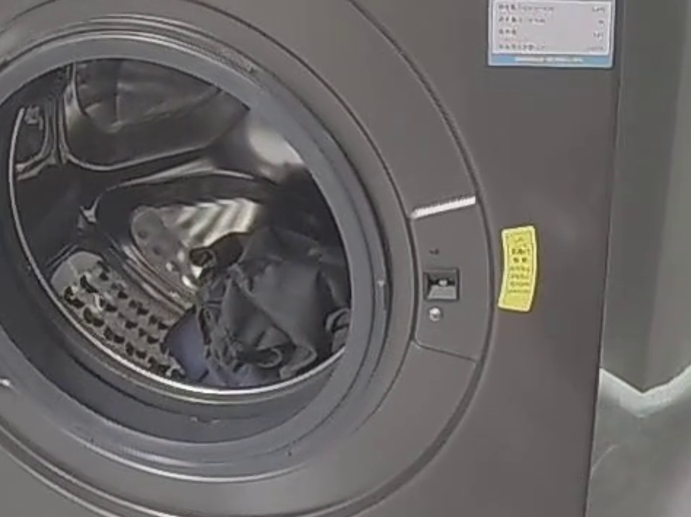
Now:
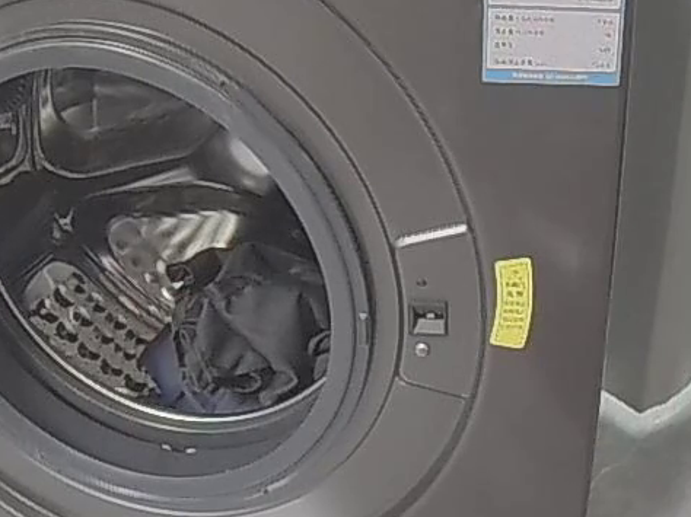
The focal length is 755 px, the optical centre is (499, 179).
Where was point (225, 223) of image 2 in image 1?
[243, 210]
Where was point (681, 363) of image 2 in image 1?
[682, 343]
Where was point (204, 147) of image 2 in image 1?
[223, 138]
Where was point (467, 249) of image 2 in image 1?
[476, 220]
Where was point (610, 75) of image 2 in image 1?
[604, 58]
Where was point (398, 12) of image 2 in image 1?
[412, 3]
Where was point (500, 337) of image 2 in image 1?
[507, 300]
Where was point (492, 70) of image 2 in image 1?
[496, 55]
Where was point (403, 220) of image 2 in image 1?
[416, 193]
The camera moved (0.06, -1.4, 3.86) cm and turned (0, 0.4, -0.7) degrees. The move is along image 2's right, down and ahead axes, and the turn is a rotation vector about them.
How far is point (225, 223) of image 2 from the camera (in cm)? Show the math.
In image 1: (243, 210)
Lens distortion: too large to triangulate
Depth by eye ~ 72.6 cm
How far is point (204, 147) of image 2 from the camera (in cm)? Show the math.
In image 1: (223, 138)
Lens distortion: too large to triangulate
Depth by eye ~ 67.4 cm
